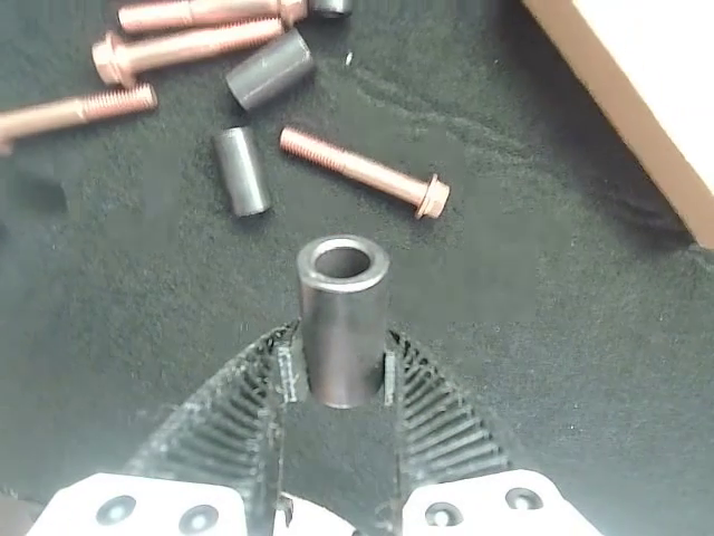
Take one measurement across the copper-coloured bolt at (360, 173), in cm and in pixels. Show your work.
Actual size ≈ 7.7 cm
Opposite edges: (281, 148), (445, 201)
Size in the image = √((445 − 281)² + (201 − 148)²) = 172 px
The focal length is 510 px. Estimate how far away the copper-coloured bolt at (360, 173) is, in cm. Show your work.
Distance from the camera = focal length × actual size / size in the image = 510 × 7.7 / 172 = 22.8 cm
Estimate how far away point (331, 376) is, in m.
0.118
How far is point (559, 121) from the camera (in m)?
0.227
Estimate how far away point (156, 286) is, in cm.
24.2
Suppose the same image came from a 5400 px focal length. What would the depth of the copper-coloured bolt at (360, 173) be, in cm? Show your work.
Distance from the camera = focal length × actual size / size in the image = 5400 × 7.7 / 172 = 241.7 cm
